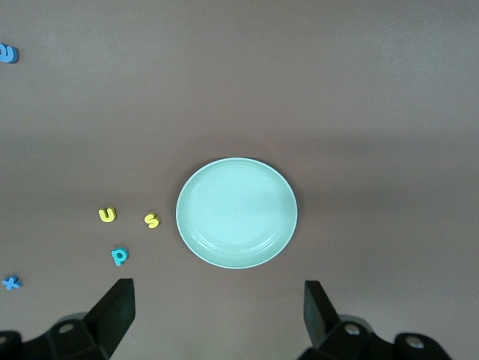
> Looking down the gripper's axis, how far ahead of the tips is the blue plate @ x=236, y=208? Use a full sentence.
The axial distance from the jaws to the blue plate @ x=236, y=208 is 32.5 cm.
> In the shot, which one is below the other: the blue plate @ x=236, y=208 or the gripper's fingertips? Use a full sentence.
The gripper's fingertips appear below the blue plate @ x=236, y=208 in the shot.
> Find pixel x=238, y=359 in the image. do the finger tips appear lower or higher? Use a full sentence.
The finger tips are higher in the image.
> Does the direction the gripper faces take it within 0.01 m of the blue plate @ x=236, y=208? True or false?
false
